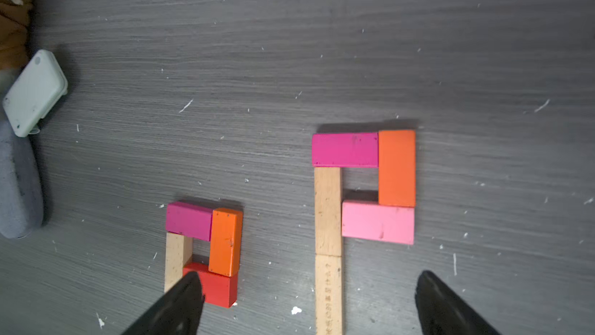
Which is closer to the gripper's jaws: the light pink block at (370, 220), or the magenta block at (187, 222)? Answer: light pink block
Hey, is the orange block at (397, 142) within 300 mm of your fingertips right now? Answer: yes
